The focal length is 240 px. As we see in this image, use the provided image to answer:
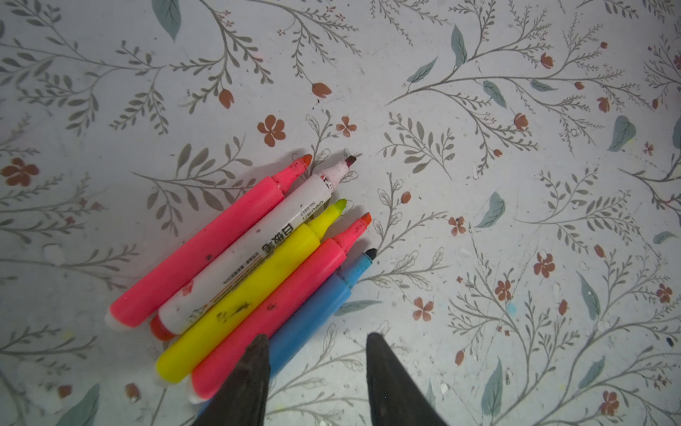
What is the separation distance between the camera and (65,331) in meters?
0.117

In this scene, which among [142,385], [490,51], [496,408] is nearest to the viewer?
[142,385]

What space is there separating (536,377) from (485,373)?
37 millimetres

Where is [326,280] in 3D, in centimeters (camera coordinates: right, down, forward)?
(0.3, 3.6, 13.1)

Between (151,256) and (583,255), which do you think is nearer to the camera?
(151,256)

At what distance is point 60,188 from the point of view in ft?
0.401

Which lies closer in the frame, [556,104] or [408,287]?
[408,287]

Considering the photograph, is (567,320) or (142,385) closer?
(142,385)

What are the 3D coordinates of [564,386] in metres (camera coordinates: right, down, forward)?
(0.159, 0.107, 0.155)

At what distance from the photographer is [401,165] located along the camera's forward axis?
0.152 metres

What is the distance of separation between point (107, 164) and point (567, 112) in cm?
30.2

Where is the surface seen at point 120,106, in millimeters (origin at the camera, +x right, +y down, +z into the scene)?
(-109, -53, 130)

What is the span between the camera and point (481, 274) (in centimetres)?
15.4

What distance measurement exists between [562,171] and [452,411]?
0.556 ft

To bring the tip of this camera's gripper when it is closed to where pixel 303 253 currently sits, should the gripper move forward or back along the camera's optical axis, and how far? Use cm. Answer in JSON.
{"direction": "forward", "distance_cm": 3.4}

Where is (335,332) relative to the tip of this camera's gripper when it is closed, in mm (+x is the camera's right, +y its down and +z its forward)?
(9, 15, 43)

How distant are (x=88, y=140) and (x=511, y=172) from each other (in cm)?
25.8

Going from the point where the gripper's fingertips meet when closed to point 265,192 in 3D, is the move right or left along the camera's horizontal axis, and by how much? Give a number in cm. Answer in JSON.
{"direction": "left", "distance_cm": 2.9}

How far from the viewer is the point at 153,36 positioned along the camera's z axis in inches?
5.36

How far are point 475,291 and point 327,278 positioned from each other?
0.098 meters

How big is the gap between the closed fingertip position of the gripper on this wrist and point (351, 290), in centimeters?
4.1

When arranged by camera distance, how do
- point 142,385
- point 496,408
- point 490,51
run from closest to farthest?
point 142,385
point 496,408
point 490,51

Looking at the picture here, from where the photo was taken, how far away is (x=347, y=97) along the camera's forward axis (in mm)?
151

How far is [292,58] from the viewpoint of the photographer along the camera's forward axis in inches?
5.81

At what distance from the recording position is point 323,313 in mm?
125

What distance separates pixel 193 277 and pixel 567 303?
0.236m

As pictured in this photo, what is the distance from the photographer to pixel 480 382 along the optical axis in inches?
5.78
